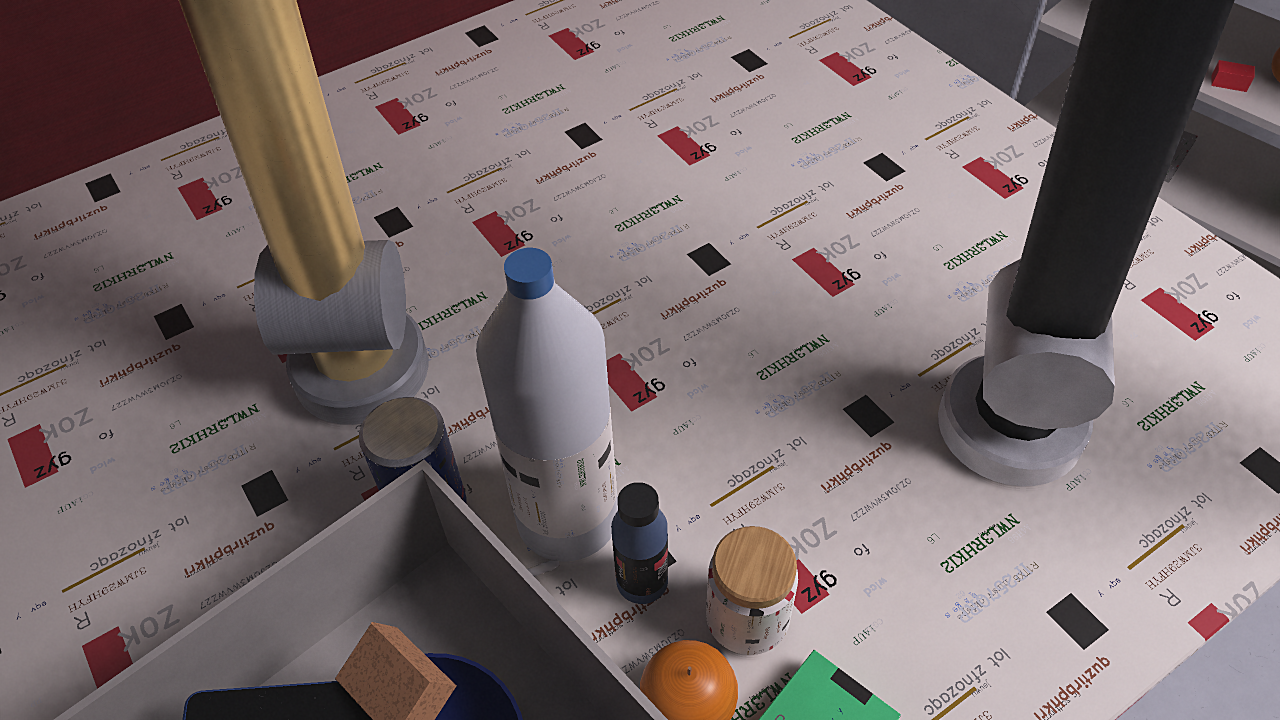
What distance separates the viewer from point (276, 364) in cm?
100.3

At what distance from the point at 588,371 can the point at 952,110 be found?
28.52 inches

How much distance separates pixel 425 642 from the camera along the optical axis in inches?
32.28

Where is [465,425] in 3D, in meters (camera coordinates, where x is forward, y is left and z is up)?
(0.953, 0.160, -0.060)

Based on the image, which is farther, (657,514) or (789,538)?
(789,538)

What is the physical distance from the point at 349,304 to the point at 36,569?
346mm

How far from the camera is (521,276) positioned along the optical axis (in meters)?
0.64

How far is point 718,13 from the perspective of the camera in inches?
53.09

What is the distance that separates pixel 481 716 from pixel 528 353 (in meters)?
0.29

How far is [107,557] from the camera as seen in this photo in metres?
0.88

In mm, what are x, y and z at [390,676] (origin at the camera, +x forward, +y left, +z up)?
(685, 165, -209)

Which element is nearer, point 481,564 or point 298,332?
point 481,564

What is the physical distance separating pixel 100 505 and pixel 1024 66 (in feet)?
5.58

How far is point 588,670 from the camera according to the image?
0.73m

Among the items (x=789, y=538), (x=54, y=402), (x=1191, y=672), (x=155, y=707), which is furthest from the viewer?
(x=1191, y=672)

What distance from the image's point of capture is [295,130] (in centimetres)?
75.5

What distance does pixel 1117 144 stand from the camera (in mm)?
640

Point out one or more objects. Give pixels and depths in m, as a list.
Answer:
- bottle (640,544): 0.765 m
